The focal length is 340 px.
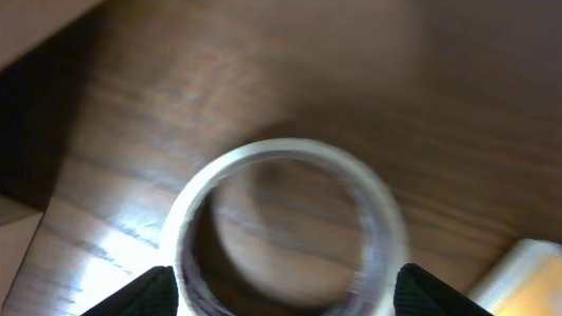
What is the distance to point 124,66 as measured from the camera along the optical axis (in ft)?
0.464

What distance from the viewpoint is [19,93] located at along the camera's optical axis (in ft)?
0.459

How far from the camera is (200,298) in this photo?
0.136m

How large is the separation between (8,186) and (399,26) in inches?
6.96

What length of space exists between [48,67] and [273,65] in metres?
0.092

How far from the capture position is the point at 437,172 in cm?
14.9

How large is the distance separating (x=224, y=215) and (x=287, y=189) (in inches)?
1.15

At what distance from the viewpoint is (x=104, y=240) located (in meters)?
0.144

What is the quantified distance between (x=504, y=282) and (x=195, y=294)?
12.8cm

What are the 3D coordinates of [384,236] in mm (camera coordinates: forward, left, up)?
(148, -46, -34)

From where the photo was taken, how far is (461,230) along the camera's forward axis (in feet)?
0.494

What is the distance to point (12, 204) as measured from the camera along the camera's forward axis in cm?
13.7

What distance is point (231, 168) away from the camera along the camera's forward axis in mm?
140

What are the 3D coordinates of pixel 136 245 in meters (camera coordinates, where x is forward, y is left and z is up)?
(0.145, 0.062, -0.037)

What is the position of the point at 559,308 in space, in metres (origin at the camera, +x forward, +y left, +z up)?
(0.134, -0.113, -0.061)

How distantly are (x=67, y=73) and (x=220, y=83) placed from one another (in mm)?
62

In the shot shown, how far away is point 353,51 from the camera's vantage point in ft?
0.476

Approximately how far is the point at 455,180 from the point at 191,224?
116mm
